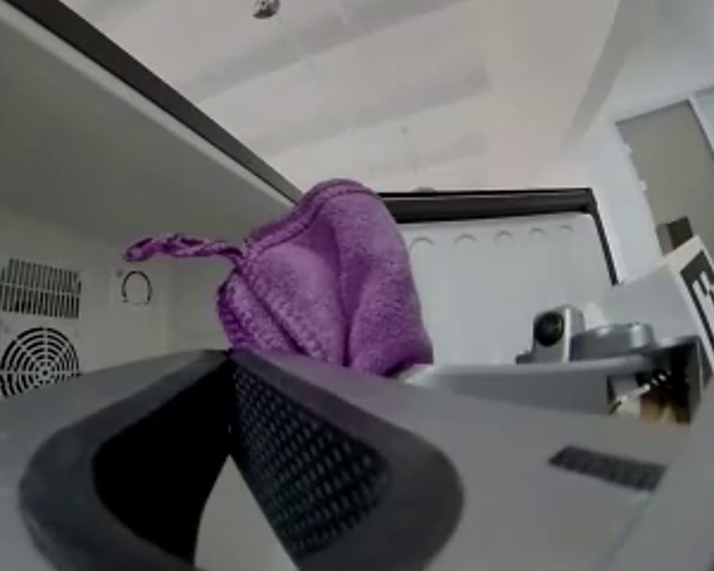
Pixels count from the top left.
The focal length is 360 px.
Question: How much extra distance from the camera does point (x=308, y=93) have compared with point (x=36, y=201)?
Answer: 2802 millimeters

Question: Judging from the image, how far is point (x=372, y=296) from point (x=36, y=201)?
Answer: 279 millimeters

Question: dist point (x=467, y=220) to point (x=89, y=296)?
Answer: 433 millimeters

Question: Distance of point (x=89, y=296) from the lens?
Answer: 314 millimeters

Question: Camera-wise, point (x=122, y=305) or point (x=467, y=220), which is closer?
Answer: point (x=122, y=305)

